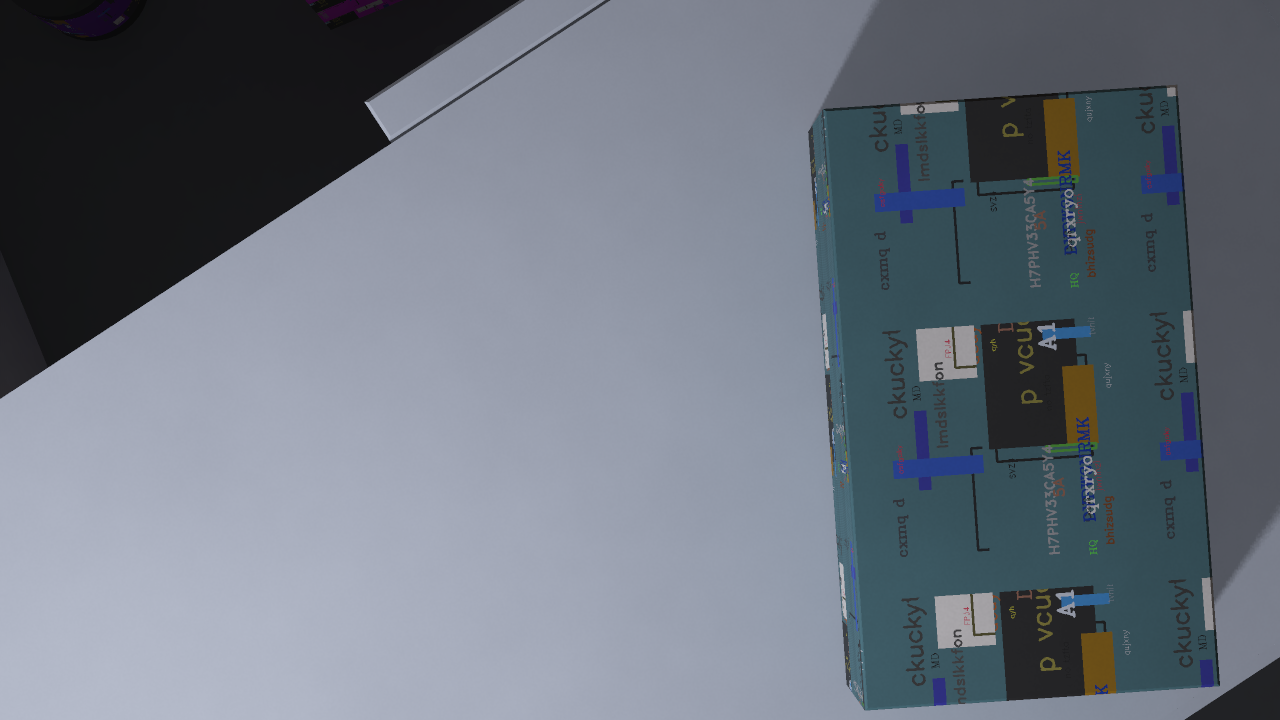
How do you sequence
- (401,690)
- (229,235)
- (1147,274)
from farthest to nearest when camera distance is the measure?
(229,235)
(401,690)
(1147,274)

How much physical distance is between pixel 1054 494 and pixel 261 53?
30.28 inches

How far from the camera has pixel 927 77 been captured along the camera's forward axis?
0.774 m

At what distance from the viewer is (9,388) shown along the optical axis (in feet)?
4.177

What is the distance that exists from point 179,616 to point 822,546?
192 millimetres

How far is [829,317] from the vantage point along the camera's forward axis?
29.07 inches

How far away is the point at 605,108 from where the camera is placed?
30.45 inches

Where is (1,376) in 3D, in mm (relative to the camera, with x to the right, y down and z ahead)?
(-312, 8, 1267)

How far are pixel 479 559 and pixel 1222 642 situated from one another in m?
0.222

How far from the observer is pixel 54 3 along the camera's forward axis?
50.53 inches

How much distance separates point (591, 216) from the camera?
0.773 m

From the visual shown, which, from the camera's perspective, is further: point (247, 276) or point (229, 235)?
point (229, 235)

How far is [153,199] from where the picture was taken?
4.526 feet

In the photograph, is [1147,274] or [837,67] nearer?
[1147,274]

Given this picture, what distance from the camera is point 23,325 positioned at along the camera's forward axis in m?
1.359

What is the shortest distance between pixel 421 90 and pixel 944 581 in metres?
0.215

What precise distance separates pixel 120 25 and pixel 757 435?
69.7cm

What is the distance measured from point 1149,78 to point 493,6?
2.158 feet

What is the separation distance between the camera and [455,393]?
2.534 feet

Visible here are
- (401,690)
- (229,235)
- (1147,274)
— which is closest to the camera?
(1147,274)

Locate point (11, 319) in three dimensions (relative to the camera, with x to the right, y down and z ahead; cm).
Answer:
(-32.4, -2.1, 133.7)

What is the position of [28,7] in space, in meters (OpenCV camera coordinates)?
(-0.304, -0.175, 1.289)
